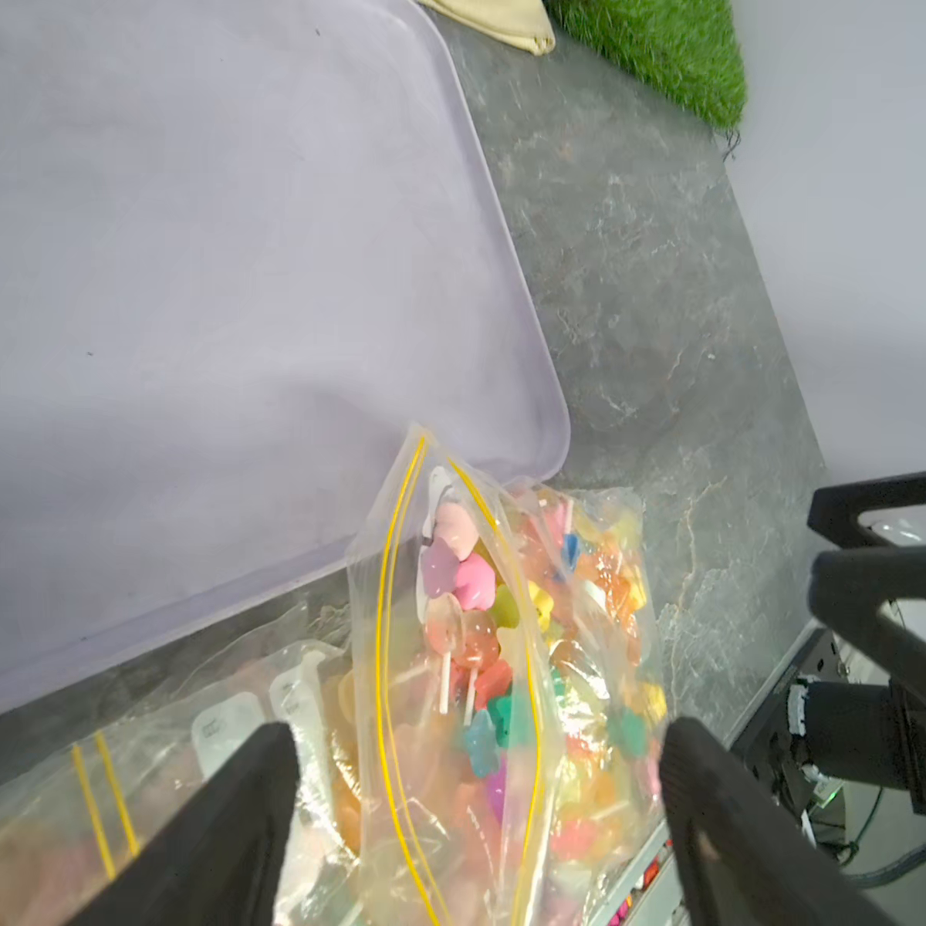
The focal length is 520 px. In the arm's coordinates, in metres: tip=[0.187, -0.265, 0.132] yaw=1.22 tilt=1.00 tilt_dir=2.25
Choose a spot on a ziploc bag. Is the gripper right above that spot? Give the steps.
Ziploc bag: at (458, 721)
Going straight down, the gripper lands at: (265, 706)
Error right in the picture ≈ 0.061 m
Error up in the picture ≈ -0.006 m
Picture right, in the arm's axes = (cos(yaw), sin(yaw)) = (cos(1.22), sin(1.22)) = (0.344, 0.939)
Picture up, in the arm's axes = (-sin(yaw), cos(yaw)) = (-0.939, 0.344)
Move = error right * picture right + error up * picture up = 0.061 * (0.344, 0.939) + (-0.006) * (-0.939, 0.344) = (0.027, 0.055) m
Target = tip + move = (0.187, -0.265) + (0.027, 0.055) = (0.214, -0.210) m
Distance to move = sqrt(0.027^2 + 0.055^2) = 0.061 m
Lined up (within 0.02 m)? 0.061 >= 0.02, so no
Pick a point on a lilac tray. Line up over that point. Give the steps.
Lilac tray: at (119, 261)
Going straight down, the gripper lands at: (265, 706)
Error right in the picture ≈ -0.067 m
Error up in the picture ≈ 0.137 m
Picture right, in the arm's axes = (cos(yaw), sin(yaw)) = (cos(1.22), sin(1.22)) = (0.344, 0.939)
Picture up, in the arm's axes = (-sin(yaw), cos(yaw)) = (-0.939, 0.344)
Move = error right * picture right + error up * picture up = -0.067 * (0.344, 0.939) + 0.137 * (-0.939, 0.344) = (-0.152, -0.016) m
Target = tip + move = (0.187, -0.265) + (-0.152, -0.016) = (0.035, -0.281) m
Distance to move = sqrt((-0.152)^2 + (-0.016)^2) = 0.153 m
Lined up before the move (within 0.02 m)? 0.153 >= 0.02, so no
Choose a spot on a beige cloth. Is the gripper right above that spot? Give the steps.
Beige cloth: at (531, 33)
Going straight down, the gripper lands at: (265, 706)
Error right in the picture ≈ 0.132 m
Error up in the picture ≈ 0.406 m
Picture right, in the arm's axes = (cos(yaw), sin(yaw)) = (cos(1.22), sin(1.22)) = (0.344, 0.939)
Picture up, in the arm's axes = (-sin(yaw), cos(yaw)) = (-0.939, 0.344)
Move = error right * picture right + error up * picture up = 0.132 * (0.344, 0.939) + 0.406 * (-0.939, 0.344) = (-0.336, 0.264) m
Target = tip + move = (0.187, -0.265) + (-0.336, 0.264) = (-0.149, -0.001) m
Distance to move = sqrt((-0.336)^2 + 0.264^2) = 0.427 m
Lined up (within 0.02 m)? 0.427 >= 0.02, so no
